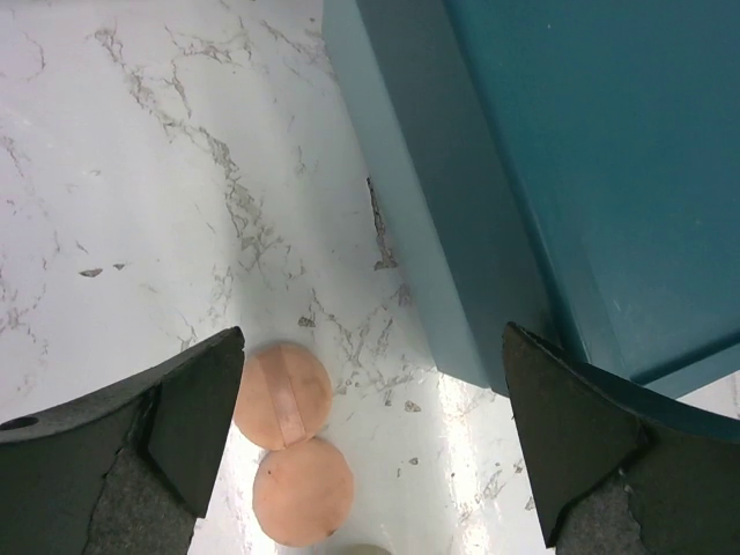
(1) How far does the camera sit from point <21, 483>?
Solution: It's about 0.057 m away.
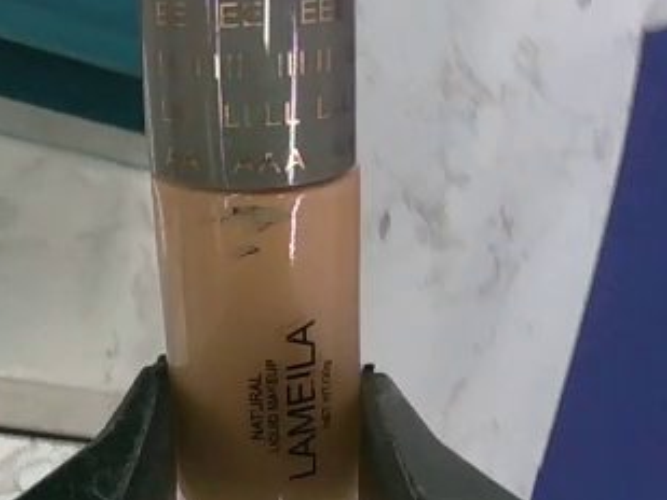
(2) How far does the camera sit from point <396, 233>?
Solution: It's about 0.410 m away.
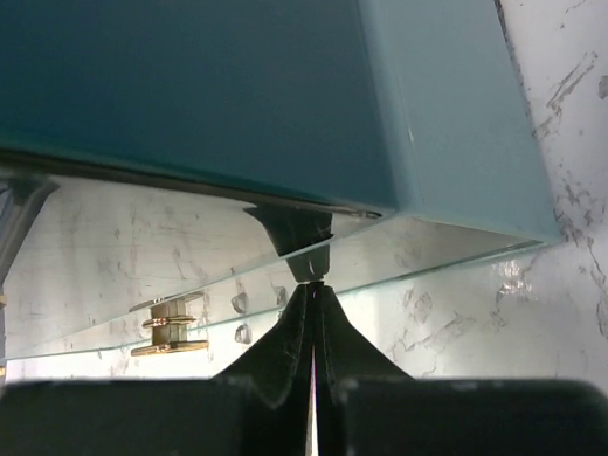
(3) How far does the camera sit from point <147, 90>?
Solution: It's about 0.052 m away.
